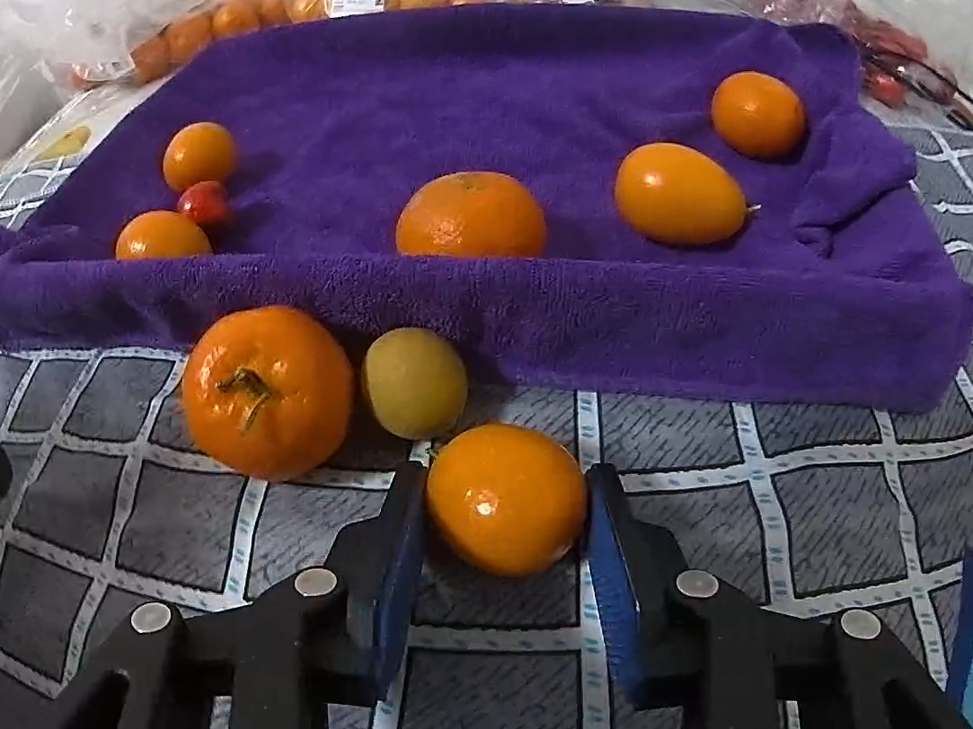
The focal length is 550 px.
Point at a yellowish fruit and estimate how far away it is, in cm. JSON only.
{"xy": [416, 383], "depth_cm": 12.5}
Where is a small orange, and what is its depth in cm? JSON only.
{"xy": [508, 500], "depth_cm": 10.1}
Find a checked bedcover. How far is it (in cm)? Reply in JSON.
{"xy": [766, 536], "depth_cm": 11.2}
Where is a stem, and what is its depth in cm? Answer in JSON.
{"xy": [268, 392], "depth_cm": 10.9}
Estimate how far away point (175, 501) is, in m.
0.12
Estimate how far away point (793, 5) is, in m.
0.26
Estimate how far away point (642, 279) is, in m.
0.12
